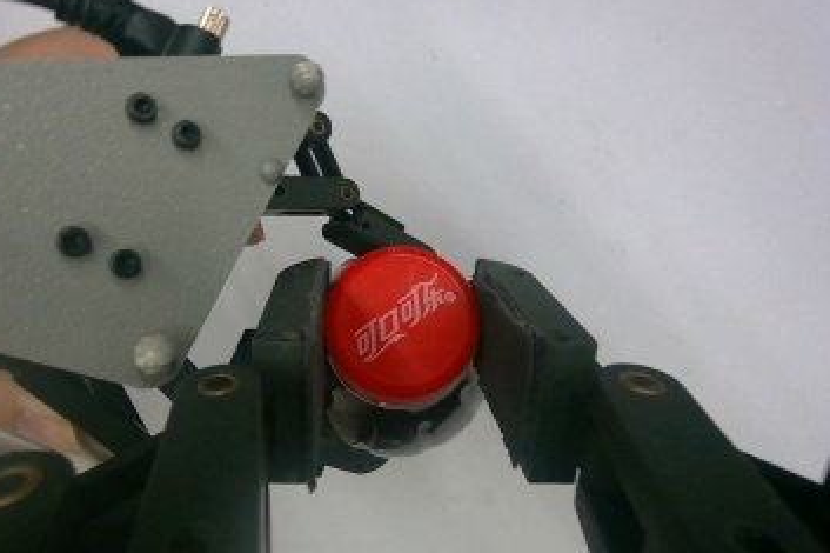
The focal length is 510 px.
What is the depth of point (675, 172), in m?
0.294
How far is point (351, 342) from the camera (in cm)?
10.5
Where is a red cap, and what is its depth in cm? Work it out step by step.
Position in the image: (400, 307)
Endpoints: (402, 248), (402, 405)
Apparent size = 405 - 248 = 157 px
Real size ≈ 3.3 cm
Depth = focal length * real size / apparent size = 510 * 3.3 / 157 = 10.7 cm
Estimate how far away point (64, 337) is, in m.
0.060
